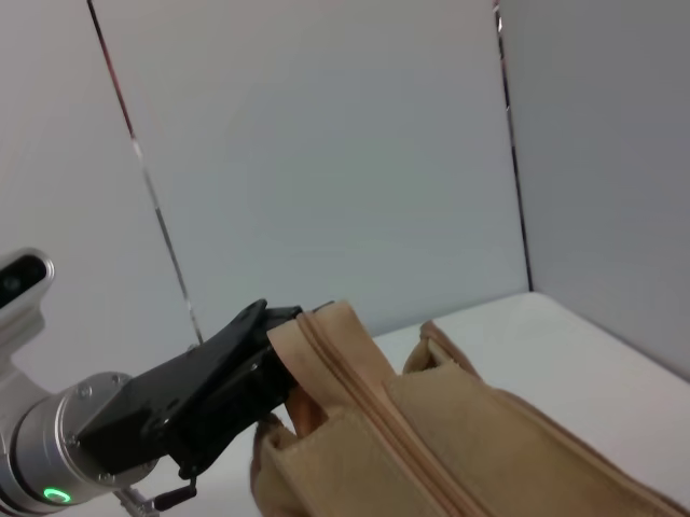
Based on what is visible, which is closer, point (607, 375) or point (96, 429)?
point (96, 429)

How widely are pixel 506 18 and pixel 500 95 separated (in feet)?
0.27

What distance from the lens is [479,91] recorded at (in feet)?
2.42

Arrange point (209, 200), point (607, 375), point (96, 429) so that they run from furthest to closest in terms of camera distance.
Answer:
point (209, 200) > point (607, 375) > point (96, 429)

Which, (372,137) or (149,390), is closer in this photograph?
(149,390)

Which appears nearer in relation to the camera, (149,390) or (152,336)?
(149,390)

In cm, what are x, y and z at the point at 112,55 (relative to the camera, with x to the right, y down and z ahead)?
(-23.4, -20.0, 64.3)

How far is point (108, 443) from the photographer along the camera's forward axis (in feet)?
0.97

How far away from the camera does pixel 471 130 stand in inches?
29.48

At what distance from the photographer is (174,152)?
0.68 m

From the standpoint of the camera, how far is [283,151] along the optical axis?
2.320 feet

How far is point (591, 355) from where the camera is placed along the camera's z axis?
2.160 ft

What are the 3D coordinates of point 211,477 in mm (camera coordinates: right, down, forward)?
(-127, 197, 594)

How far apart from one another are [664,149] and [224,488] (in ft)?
1.54

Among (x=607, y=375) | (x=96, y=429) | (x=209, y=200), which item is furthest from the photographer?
(x=209, y=200)

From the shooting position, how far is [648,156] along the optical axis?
0.56 metres

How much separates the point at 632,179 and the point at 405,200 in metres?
0.25

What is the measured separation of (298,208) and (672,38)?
396 millimetres

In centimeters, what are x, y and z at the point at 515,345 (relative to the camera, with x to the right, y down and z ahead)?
(17.6, 9.2, 70.5)

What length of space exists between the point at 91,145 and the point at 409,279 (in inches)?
14.96

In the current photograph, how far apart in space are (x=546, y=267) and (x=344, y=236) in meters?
0.24

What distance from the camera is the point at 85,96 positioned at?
0.65 m

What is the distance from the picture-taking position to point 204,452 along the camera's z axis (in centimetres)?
26.9
